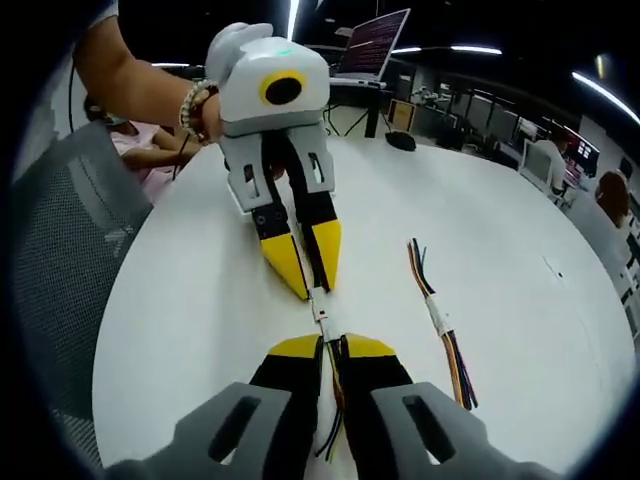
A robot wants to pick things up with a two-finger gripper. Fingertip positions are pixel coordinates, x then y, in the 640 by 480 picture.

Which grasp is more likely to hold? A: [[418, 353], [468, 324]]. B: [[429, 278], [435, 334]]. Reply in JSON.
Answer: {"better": "A", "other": "slips"}

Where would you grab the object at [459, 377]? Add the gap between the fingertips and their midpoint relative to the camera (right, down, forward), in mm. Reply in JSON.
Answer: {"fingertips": [[415, 304], [447, 300]], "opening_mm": 32, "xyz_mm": [83, 47, 149]}

